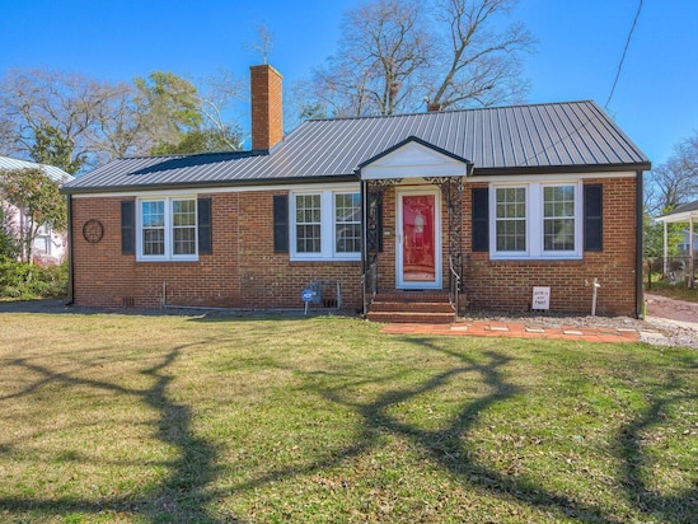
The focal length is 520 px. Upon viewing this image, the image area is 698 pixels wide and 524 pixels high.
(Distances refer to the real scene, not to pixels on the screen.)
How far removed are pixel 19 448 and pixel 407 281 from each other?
8182mm

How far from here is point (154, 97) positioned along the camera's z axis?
34.8m

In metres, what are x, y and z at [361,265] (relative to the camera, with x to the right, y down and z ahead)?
(0.27, 0.07, 10.67)

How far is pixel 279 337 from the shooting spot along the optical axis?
25.2ft

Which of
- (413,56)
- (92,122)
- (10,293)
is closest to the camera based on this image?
(10,293)

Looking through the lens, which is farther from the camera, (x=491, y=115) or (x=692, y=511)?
(x=491, y=115)

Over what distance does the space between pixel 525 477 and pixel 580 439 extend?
802mm

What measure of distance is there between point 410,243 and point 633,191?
4.37 meters

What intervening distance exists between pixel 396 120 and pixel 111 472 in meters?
12.6

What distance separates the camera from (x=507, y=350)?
6.56 m

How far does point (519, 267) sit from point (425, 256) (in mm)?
1916

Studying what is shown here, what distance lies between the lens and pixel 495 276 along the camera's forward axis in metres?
10.4

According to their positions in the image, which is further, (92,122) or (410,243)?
(92,122)

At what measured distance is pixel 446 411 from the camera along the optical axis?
14.0ft

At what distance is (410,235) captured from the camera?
1102cm

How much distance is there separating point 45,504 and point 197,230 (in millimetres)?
9494

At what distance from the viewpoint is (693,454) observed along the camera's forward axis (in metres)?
3.41

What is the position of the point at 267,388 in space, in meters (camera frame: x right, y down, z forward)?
(-0.79, 1.23, 5.04)

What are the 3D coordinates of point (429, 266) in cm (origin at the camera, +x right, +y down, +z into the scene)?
(170, 9, 1097)

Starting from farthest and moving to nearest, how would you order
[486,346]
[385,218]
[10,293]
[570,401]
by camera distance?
[10,293] > [385,218] > [486,346] > [570,401]

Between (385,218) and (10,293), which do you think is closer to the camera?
(385,218)

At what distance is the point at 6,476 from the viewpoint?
329 cm

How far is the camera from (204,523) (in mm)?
2694
